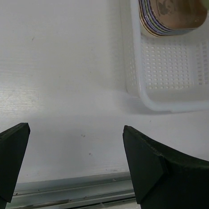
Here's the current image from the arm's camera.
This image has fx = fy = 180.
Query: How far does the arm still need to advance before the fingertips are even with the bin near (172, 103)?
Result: 11.6 centimeters
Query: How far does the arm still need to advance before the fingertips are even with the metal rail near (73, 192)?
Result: 1.1 centimeters
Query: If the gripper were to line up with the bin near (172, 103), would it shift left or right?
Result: right
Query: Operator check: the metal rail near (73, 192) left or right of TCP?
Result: left
